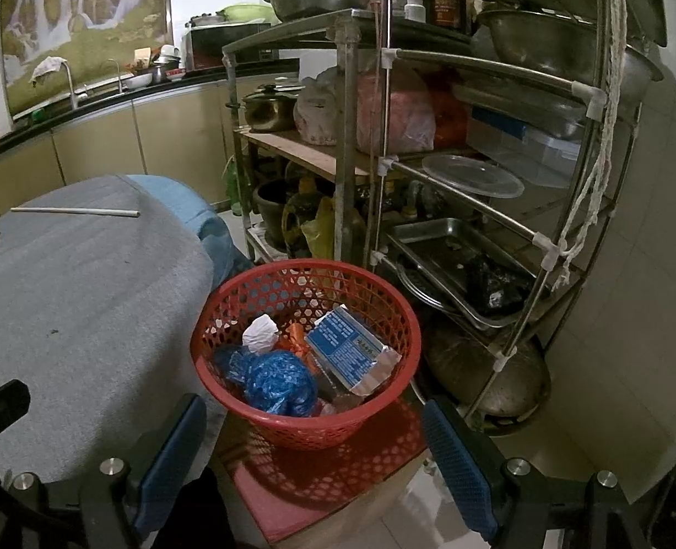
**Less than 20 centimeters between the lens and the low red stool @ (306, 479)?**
no

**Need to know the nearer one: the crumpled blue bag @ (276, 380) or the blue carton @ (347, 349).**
The crumpled blue bag, by the look of it.

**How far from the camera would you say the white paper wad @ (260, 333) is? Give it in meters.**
About 0.404 meters.

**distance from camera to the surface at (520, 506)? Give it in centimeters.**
Looks like 5.4 centimeters.

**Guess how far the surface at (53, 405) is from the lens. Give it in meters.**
0.186 meters, roughly.

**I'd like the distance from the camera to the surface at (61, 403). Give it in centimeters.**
18.9 centimeters, roughly.

